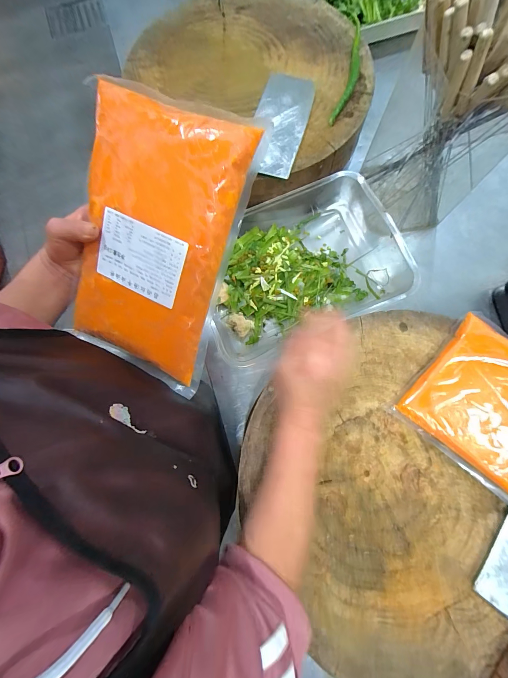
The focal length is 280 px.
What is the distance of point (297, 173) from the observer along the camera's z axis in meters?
0.477

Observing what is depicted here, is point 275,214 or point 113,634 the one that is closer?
point 113,634

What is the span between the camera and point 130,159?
0.851ft

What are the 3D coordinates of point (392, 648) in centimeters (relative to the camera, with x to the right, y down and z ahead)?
(15.9, 35.5, 32.5)

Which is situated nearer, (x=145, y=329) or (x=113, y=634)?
(x=113, y=634)

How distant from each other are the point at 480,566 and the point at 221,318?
48.3cm

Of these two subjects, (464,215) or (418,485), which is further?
(464,215)

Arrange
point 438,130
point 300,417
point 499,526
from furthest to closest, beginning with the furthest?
point 438,130
point 499,526
point 300,417

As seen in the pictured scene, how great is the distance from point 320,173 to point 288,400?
0.412 m

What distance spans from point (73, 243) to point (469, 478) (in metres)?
0.551

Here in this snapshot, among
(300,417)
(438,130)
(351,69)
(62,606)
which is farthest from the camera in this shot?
(351,69)

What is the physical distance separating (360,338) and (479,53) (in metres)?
0.311

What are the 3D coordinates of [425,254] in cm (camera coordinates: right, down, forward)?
(32.7, -16.1, 53.9)

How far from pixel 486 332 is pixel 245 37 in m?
0.676

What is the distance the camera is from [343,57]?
0.511 m

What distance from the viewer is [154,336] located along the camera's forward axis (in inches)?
12.32

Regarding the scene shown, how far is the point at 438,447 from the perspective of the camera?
364 mm

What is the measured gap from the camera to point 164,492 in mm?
209

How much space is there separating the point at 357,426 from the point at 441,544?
0.166m

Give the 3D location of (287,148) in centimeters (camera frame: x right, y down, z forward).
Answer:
(5.6, -31.7, 47.1)

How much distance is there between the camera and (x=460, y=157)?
16.16 inches

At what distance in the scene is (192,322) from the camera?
305 millimetres

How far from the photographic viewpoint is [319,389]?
1.018 feet
